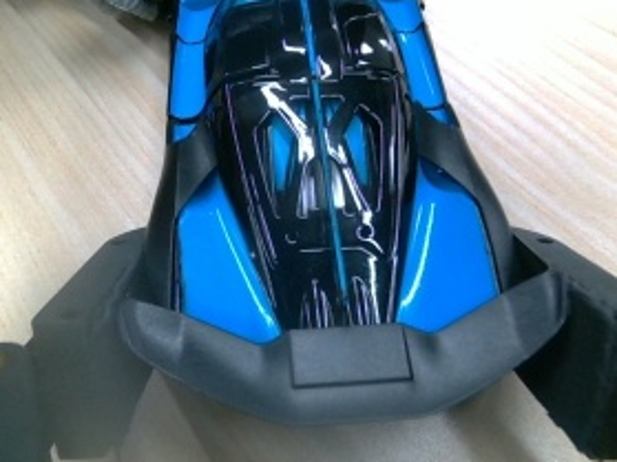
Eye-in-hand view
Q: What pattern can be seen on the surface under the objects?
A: light wood grain
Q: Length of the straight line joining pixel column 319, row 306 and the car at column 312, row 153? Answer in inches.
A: approx. 1.1 inches
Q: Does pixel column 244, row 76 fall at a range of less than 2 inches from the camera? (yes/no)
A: no
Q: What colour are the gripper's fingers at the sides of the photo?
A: The gripper's fingers are black or dark grey.
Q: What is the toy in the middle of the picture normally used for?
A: playing with or display
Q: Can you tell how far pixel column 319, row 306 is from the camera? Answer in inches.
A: approx. 3.1 inches
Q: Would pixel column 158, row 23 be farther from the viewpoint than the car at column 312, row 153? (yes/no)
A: yes
